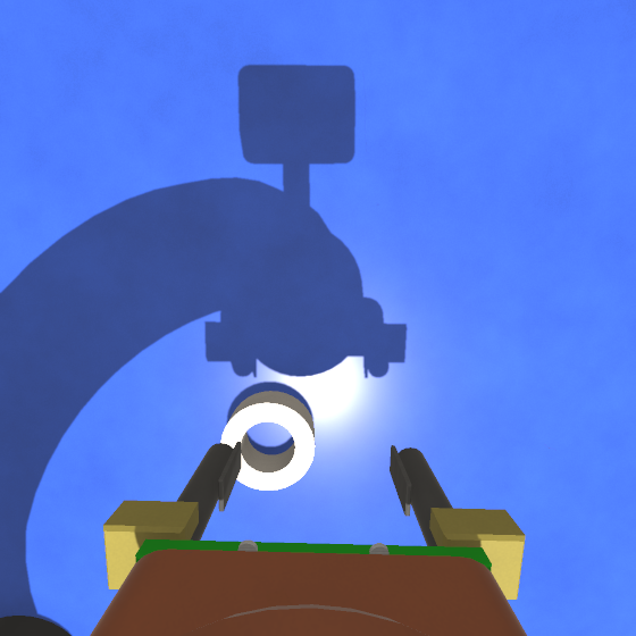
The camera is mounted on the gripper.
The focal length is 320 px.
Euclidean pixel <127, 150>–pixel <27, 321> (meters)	0.120
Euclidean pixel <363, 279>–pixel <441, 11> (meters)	0.152
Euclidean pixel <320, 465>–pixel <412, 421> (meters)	0.067
